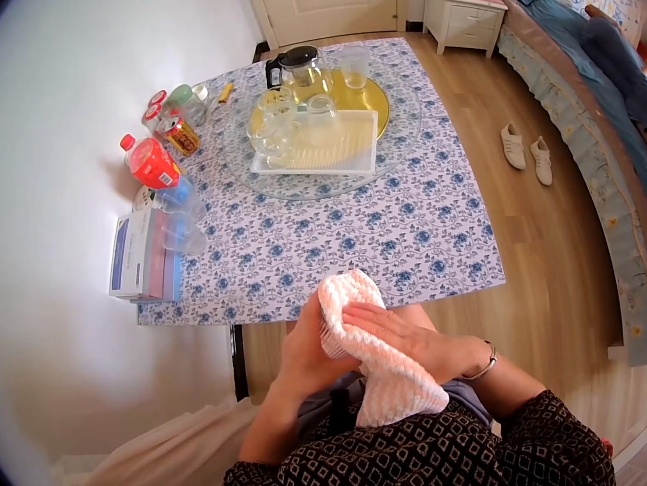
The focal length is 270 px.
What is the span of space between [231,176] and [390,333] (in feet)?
1.622

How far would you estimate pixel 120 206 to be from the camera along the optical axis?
1.694 feet

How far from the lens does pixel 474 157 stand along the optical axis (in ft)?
3.870

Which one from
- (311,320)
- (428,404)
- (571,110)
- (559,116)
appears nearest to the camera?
(428,404)

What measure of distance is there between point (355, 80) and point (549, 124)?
140.6 cm

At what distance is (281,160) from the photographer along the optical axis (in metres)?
0.522

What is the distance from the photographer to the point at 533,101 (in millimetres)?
1161

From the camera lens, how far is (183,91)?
60.6cm

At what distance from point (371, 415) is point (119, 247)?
595 mm

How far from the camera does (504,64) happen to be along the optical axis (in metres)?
1.349

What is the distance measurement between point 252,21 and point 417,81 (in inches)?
69.91

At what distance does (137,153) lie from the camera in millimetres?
467

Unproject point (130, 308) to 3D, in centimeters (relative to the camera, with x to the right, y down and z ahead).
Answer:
(-47.2, 15.6, 51.5)

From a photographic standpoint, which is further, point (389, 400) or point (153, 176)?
point (153, 176)

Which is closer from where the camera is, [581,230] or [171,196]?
[171,196]

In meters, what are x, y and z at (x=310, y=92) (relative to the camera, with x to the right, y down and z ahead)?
(-0.037, -0.365, 0.583)

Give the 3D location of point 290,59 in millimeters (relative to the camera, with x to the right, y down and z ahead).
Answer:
(-79, -391, 476)

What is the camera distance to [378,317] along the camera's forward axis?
283 millimetres

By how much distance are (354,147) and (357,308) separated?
1.135 ft

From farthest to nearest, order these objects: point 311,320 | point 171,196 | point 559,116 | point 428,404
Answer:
point 559,116
point 171,196
point 311,320
point 428,404

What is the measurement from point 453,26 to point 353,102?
1504 mm

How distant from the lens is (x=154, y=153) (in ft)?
1.460

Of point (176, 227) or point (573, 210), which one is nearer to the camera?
point (176, 227)
